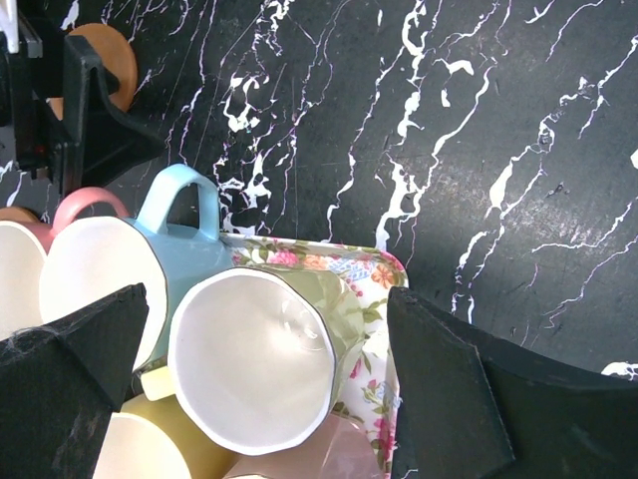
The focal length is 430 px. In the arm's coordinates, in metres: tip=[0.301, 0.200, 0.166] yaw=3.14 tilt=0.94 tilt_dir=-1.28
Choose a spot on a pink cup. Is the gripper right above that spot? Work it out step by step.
Pink cup: pixel (4, 254)
Going straight down, the gripper lands at: (302, 285)
Error right in the picture ~ -0.201 m
Error up in the picture ~ 0.014 m
Picture right, in the arm's axes = (cos(yaw), sin(yaw)) = (cos(3.14), sin(3.14)) = (-1.000, 0.002)
Picture up, in the arm's axes = (-sin(yaw), cos(yaw)) = (-0.002, -1.000)
Move = error right * picture right + error up * picture up = -0.201 * (-1.000, 0.002) + 0.014 * (-0.002, -1.000) = (0.201, -0.014) m
New position = tip + move = (0.301, 0.200) + (0.201, -0.014) = (0.502, 0.186) m
Length of the move = sqrt(0.201**2 + (-0.014)**2) = 0.201 m
Lined up (within 0.02 m)? 0.201 >= 0.02, so no
